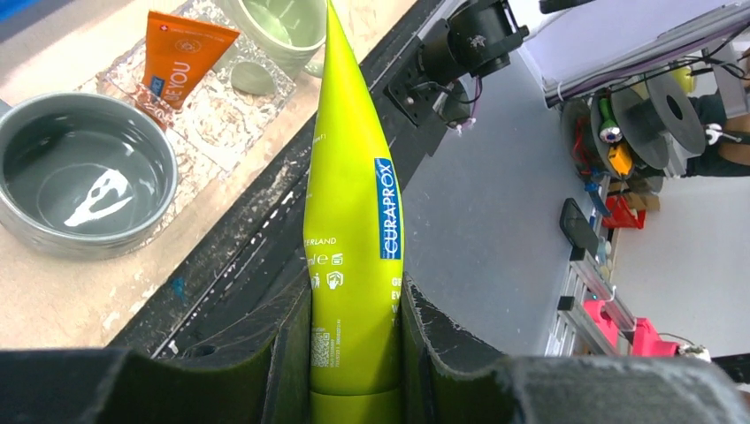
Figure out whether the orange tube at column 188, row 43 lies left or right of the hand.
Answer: left
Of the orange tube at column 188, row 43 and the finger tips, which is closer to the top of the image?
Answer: the orange tube at column 188, row 43
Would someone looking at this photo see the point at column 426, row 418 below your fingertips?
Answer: yes
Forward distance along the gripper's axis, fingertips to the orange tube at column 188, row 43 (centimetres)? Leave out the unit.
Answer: 13.9
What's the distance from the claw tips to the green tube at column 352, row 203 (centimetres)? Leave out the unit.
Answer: 4.1
